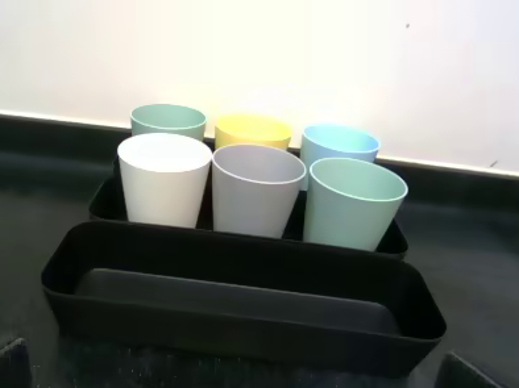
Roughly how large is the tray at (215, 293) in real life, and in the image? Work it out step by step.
Physical span ≈ 26.6 cm
Edges: (44, 272), (444, 322)
Apparent span = √((444 − 44)² + (322 − 272)²) = 403 px
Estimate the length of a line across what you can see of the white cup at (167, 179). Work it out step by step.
Physical span ≈ 6.7 cm
Edges: (121, 174), (204, 183)
Apparent span = √((204 − 121)² + (183 − 174)²) = 83 px
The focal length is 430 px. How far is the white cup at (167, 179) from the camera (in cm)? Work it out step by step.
Distance = focal length × physical span ÷ apparent span = 430 × 6.7 ÷ 83 = 34.7 cm
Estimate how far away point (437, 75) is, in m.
0.429
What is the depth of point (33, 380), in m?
0.258
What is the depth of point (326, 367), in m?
0.280
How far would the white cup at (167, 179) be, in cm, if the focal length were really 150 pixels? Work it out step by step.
Distance = focal length × physical span ÷ apparent span = 150 × 6.7 ÷ 83 = 12.1 cm
